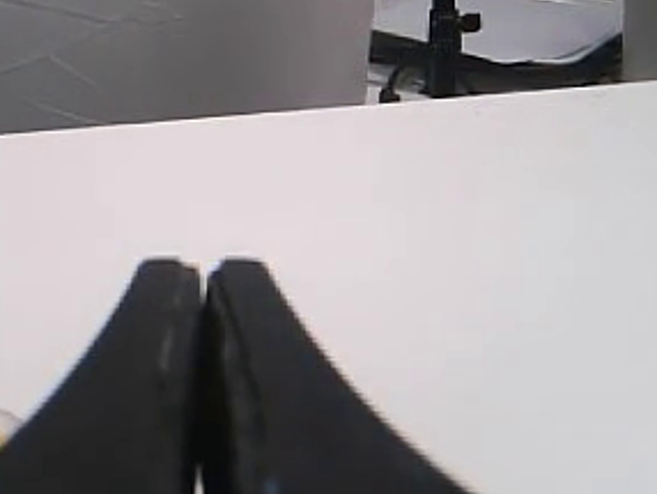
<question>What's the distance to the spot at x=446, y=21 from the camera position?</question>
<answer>About 1081mm.</answer>
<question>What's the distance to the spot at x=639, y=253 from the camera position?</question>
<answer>About 564mm.</answer>
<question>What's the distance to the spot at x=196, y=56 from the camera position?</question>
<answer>About 1077mm.</answer>
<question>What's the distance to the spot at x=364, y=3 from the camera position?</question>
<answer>About 1063mm.</answer>
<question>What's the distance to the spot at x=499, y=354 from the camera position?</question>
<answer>About 496mm.</answer>
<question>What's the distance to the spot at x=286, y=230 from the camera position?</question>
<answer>About 584mm.</answer>
